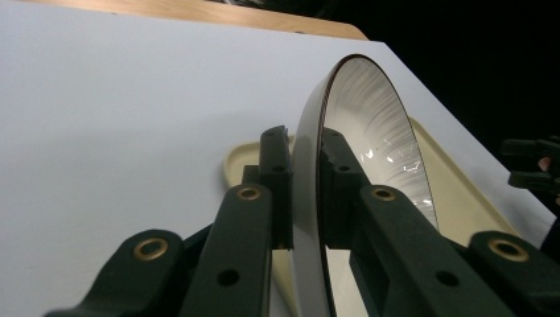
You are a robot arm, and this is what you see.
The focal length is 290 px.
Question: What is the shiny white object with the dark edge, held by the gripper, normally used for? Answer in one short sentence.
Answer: It is normally used for serving or holding food.

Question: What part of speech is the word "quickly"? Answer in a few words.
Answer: An adverb

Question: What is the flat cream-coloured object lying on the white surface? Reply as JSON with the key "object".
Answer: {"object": "tray"}

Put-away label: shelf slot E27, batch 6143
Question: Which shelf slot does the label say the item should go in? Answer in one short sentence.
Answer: The item should go in shelf slot E27.

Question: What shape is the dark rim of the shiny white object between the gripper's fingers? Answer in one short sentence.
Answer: The rim is curved and rounded.

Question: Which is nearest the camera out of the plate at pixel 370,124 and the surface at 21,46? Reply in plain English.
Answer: Of the plate at pixel 370,124 and the surface at 21,46, the camera is closer to the plate at pixel 370,124.

